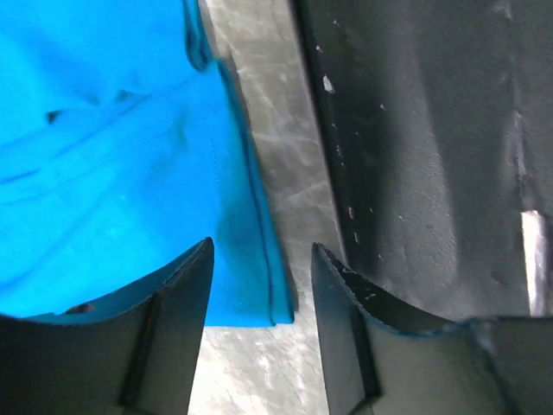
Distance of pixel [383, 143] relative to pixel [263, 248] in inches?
Around 2.7 inches, point to point.
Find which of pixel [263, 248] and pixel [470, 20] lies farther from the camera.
Farther: pixel [263, 248]
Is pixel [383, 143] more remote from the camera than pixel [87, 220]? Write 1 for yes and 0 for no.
0
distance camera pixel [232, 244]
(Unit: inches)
6.3 inches or so.
